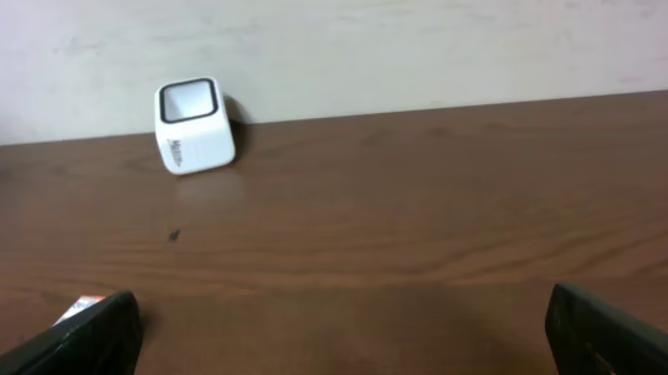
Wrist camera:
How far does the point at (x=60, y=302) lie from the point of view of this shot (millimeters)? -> Close to 342 mm.
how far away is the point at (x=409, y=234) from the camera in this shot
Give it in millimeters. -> Maybe 363 mm.
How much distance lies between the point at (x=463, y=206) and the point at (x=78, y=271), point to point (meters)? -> It comes to 0.366 m.
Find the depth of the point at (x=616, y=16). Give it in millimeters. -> The camera is 512 mm from the point at (x=616, y=16).
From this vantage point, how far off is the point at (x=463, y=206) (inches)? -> Close to 15.2 in.
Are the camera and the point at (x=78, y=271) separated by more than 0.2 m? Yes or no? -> Yes
